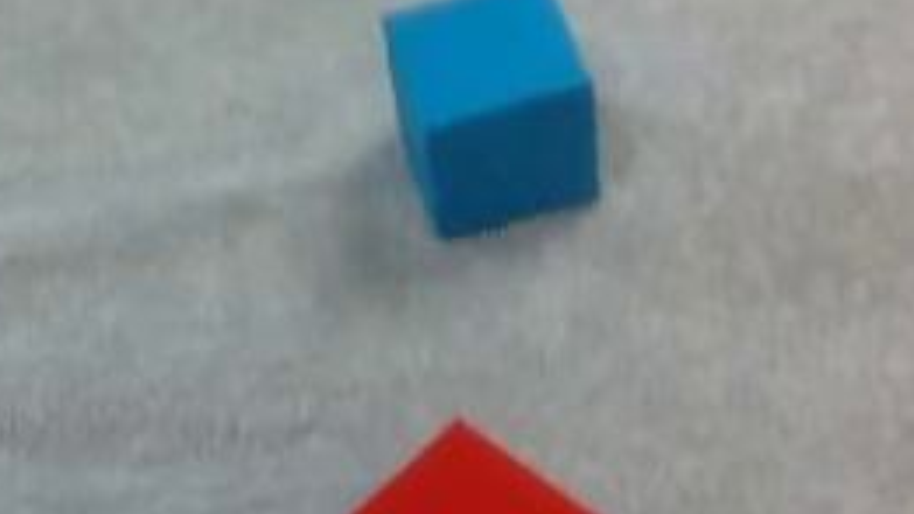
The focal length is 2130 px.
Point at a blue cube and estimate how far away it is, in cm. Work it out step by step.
Position in the image: (488, 71)
Endpoints: (399, 131), (589, 80)
Size in the image = √((589 - 399)² + (131 - 80)²) = 197 px
Physical size ≈ 4.5 cm
Distance from the camera = focal length · physical size / size in the image = 2130 · 4.5 / 197 = 48.7 cm
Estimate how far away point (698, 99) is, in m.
0.520
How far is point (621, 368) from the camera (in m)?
0.473
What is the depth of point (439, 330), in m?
0.486
